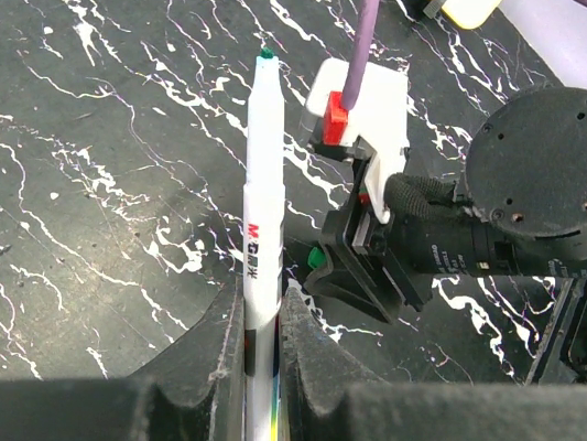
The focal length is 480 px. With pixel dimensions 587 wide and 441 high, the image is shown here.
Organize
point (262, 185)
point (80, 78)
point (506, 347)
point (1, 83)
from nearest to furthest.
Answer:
point (262, 185) < point (1, 83) < point (80, 78) < point (506, 347)

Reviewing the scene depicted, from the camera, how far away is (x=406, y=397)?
0.109 feet

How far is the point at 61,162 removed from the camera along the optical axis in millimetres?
314

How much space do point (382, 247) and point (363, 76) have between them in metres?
0.09

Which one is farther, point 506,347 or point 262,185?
point 506,347

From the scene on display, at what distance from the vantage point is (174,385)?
7.2 centimetres

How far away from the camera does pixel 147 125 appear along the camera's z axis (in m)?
0.35

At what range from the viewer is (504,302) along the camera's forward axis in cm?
47.6

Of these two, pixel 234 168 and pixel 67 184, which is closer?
pixel 67 184

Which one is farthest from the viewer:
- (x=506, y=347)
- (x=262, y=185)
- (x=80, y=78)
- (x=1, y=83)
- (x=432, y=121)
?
(x=432, y=121)

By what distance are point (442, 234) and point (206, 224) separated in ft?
0.56

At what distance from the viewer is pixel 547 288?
0.51 meters

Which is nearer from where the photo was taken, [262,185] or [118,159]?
[262,185]

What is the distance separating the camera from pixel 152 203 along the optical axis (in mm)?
336

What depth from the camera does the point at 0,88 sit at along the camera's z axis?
309 millimetres

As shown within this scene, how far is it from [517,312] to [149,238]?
36.6 centimetres

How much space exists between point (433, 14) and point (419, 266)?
13.56 inches

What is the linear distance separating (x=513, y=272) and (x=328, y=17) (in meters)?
0.32

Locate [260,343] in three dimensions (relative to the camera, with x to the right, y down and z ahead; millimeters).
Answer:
(-8, 30, 117)

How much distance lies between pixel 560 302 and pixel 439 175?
0.632ft

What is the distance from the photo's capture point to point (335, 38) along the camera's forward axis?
470 millimetres

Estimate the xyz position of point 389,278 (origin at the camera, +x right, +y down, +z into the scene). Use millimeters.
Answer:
(58, 35, 292)

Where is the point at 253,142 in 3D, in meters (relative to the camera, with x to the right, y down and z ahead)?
(-0.009, -0.017, 0.104)
